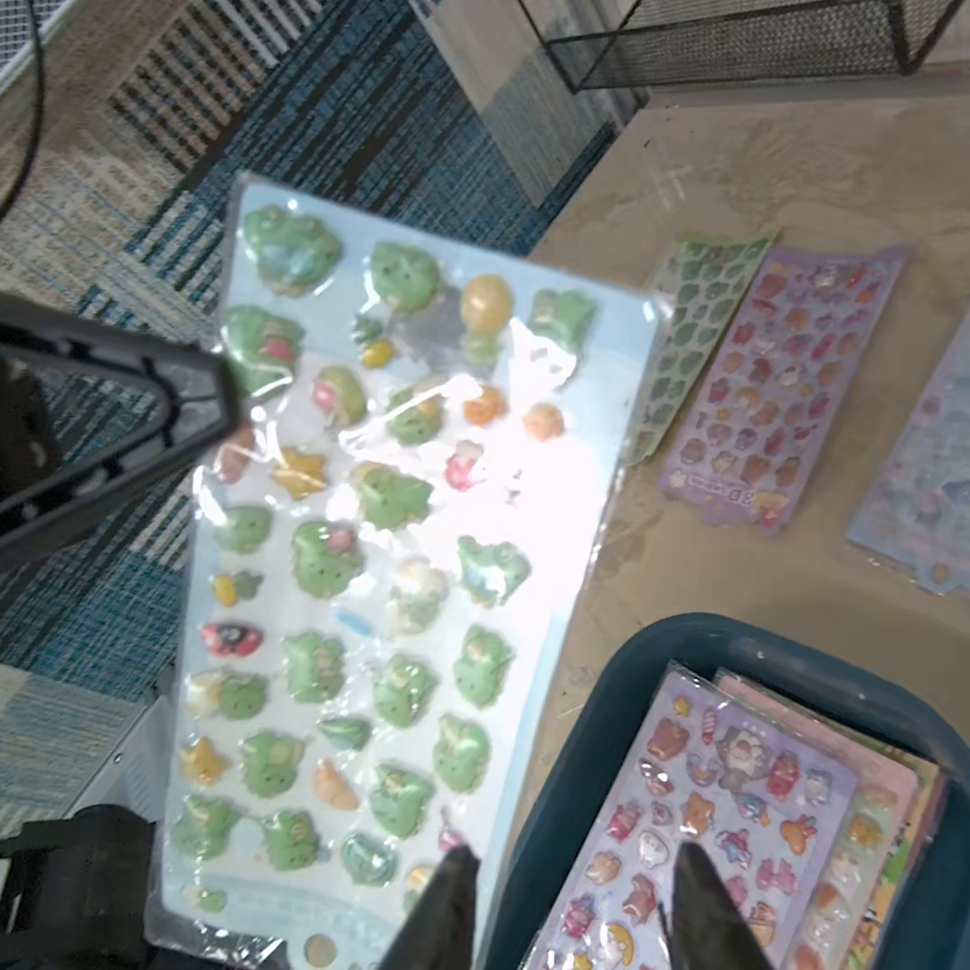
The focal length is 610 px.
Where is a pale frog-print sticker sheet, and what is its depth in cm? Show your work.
Location: (373, 565)
Opposite edges: (251, 932), (456, 243)
Size in the image = sqrt((456 - 251)**2 + (932 - 243)**2) = 719 px
Actual size ~ 19.0 cm
Depth = focal length * actual size / size in the image = 610 * 19.0 / 719 = 16.1 cm
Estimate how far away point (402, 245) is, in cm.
13.9
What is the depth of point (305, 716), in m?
0.164
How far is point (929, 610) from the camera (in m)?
0.294
